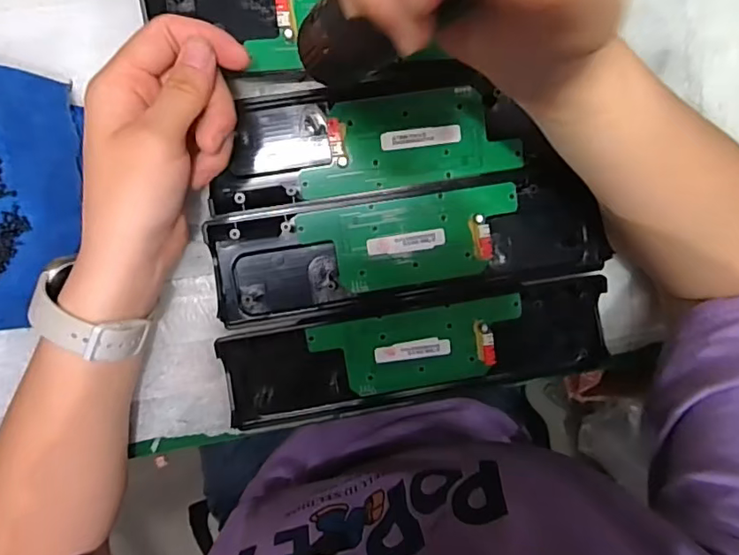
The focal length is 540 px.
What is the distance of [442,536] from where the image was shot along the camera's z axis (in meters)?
0.272

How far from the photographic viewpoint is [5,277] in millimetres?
324

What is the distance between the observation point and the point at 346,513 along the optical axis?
1.041ft

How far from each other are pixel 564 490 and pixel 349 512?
0.404 feet

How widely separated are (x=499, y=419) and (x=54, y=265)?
1.322 ft

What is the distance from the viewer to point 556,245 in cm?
35.3

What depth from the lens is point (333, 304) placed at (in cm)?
34.1

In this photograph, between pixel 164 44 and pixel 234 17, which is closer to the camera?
pixel 164 44

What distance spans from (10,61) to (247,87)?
135 millimetres

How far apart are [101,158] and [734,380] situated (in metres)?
0.310

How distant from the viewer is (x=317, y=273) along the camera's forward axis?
0.343 m

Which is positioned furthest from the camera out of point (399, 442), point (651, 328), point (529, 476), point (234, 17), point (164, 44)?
point (399, 442)

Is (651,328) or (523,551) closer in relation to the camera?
(523,551)

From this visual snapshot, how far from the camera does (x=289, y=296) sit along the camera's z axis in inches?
13.47

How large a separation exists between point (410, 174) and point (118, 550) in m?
1.165

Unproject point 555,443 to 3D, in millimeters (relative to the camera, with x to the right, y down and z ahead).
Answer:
(425, 378, 1221)

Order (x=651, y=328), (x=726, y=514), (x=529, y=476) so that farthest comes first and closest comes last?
(x=651, y=328), (x=529, y=476), (x=726, y=514)

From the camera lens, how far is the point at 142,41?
0.248 m

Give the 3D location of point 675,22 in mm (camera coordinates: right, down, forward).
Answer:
(194, -162, 340)

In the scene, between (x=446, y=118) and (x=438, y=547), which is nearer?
(x=438, y=547)

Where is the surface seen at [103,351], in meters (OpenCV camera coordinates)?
(-0.133, 0.037, 0.267)

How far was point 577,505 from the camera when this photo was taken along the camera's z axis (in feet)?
0.854

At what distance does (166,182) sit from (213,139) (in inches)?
1.37
